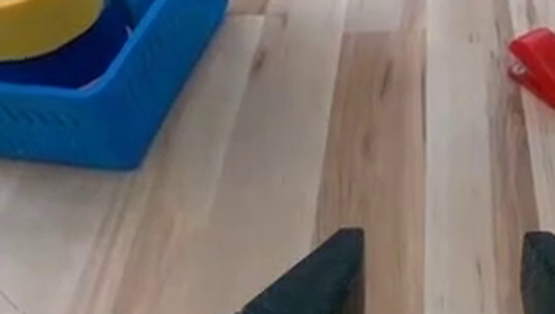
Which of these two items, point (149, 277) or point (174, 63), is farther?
point (174, 63)

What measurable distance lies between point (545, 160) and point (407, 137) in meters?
0.06

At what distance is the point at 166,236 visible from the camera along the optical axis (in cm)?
28.4

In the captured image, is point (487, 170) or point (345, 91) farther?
point (345, 91)

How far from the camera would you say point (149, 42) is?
0.990ft

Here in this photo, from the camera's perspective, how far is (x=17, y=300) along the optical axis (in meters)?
0.28

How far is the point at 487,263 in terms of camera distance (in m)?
0.24

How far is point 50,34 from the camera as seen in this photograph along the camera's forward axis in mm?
295

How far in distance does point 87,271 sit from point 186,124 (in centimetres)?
8.6

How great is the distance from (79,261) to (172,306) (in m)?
0.05

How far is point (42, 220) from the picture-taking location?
30.5 centimetres

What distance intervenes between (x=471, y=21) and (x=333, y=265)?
0.29m

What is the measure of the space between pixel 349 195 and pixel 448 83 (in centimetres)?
8.3

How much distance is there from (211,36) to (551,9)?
186 mm

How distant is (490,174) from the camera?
0.27 meters

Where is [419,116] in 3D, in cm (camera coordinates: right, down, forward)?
(6.7, -1.9, 30.7)

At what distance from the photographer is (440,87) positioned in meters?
0.32

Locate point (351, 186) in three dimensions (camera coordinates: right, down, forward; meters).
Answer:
(0.032, 0.013, 0.284)

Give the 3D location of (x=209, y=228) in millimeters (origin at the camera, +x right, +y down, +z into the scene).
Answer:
(-26, 29, 283)

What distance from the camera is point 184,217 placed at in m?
0.29
